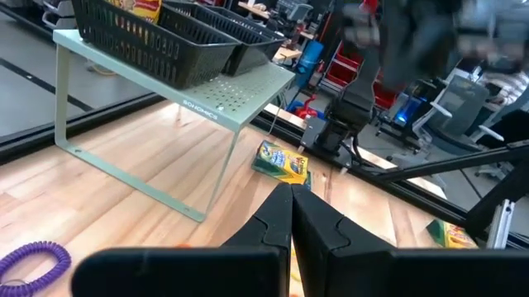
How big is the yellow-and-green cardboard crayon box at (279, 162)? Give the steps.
True size ≈ 10.0 cm
Endpoints: (256, 153), (306, 174)
Size in pixels = sqrt((306 - 256)^2 + (174 - 153)^2) = 54 px
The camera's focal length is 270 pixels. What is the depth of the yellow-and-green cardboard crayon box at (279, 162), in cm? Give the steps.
Depth = focal length * true size / size in pixels = 270 * 10.0 / 54 = 50.0 cm
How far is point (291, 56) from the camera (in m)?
1.88
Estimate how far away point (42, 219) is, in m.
0.27
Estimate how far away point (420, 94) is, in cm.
344.3
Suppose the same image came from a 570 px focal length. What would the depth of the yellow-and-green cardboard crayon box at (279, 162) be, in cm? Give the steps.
Depth = focal length * true size / size in pixels = 570 * 10.0 / 54 = 105.6 cm
